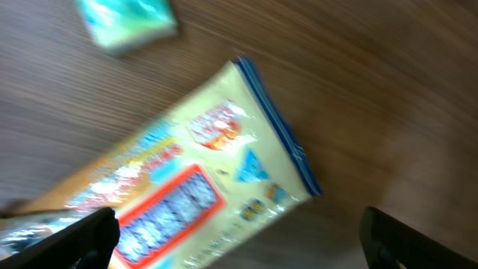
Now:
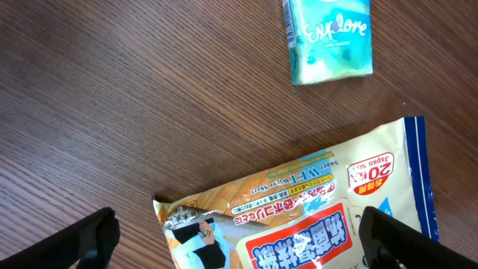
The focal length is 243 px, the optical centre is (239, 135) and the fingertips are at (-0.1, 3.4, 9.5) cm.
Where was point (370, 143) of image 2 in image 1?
[206, 94]
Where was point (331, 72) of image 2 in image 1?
[129, 29]
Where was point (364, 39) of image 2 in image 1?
out of view
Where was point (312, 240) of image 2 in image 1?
[174, 210]
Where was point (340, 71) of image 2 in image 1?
[137, 27]
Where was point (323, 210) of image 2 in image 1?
[176, 175]
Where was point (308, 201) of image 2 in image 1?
[156, 170]
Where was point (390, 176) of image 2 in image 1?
[240, 123]
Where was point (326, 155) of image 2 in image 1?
[160, 116]
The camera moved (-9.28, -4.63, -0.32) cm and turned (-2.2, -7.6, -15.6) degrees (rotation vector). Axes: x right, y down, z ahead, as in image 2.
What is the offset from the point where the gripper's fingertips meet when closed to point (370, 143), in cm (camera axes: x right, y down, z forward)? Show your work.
Same point in image 1: (206, 94)
Lens distortion: small
Corrected for the turn = (206, 94) rotated by (2.2, 7.6, 15.6) degrees = (251, 82)
Disparity in x = 251 - 370 = -119 px
Pixels from centre = 251 - 239 = 12 px
Depth = (focal length * move right - pixels from centre * move ahead) / disparity = (243 * (-9.28) - 12 * (-0.32)) / (-119) = (-2255.04 - (-3.84)) / (-119) = -2251.2 / (-119) = 18.9 cm
Right of the camera = (x - centre x) * depth / focal length = (370 - 239) * 18.9 / 243 = 10.2 cm
Down from the camera = (y - centre y) * depth / focal length = (143 - 135) * 18.9 / 243 = 0.6 cm
From the fingertips = (right, down, depth) - fingertips = (10.2, 0.6, 18.9) - (-0.1, 3.4, 9.5) = (10.3, -2.8, 9.4) cm
Between the fingers? no
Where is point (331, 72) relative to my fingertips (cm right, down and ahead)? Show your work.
Same point in image 1: (129, 29)
Lens distortion: small
Corrected for the turn = (129, 29) rotated by (2.2, 7.6, 15.6) degrees = (196, 1)
Disparity in x = 196 - 331 = -135 px
Pixels from centre = 196 - 239 = -43 px
Depth = (focal length * move right - pixels from centre * move ahead) / disparity = (243 * (-9.28) - (-43) * (-0.32)) / (-135) = (-2255.04 - 13.76) / (-135) = -2268.8 / (-135) = 16.8 cm
Right of the camera = (x - centre x) * depth / focal length = (331 - 239) * 16.8 / 243 = 6.4 cm
Down from the camera = (y - centre y) * depth / focal length = (72 - 135) * 16.8 / 243 = -4.4 cm
From the fingertips = (right, down, depth) - fingertips = (6.4, -4.4, 16.8) - (-0.1, 3.4, 9.5) = (6.5, -7.8, 7.3) cm
Between the fingers? no
